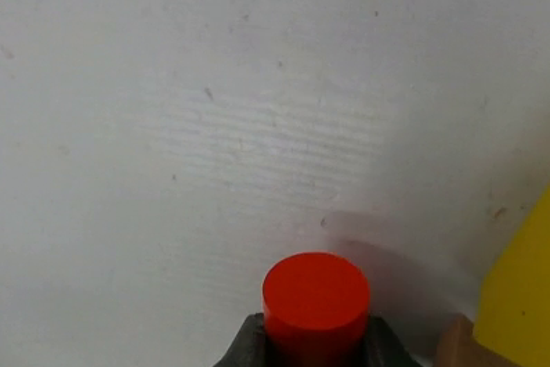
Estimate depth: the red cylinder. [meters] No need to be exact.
Approx. 0.12 m

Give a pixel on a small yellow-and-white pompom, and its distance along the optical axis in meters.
Not in view

